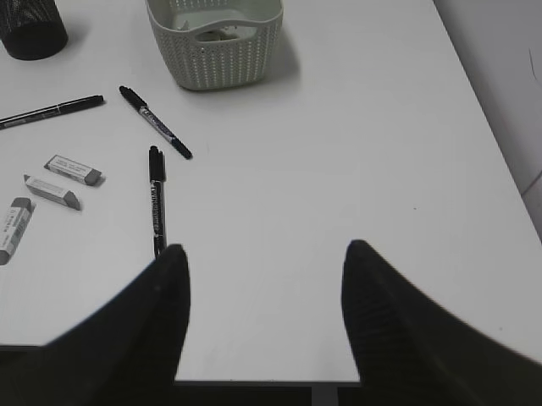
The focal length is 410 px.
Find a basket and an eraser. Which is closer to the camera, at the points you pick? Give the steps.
Basket: at (217, 44), depth: about 45.1 cm
Eraser: at (59, 194), depth: about 39.6 cm
Comparison: 39.6 < 45.1
Answer: eraser
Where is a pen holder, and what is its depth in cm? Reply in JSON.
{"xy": [32, 31], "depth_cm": 51.9}
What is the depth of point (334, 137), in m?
0.475
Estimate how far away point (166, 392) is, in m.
0.098
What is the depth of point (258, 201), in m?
0.418
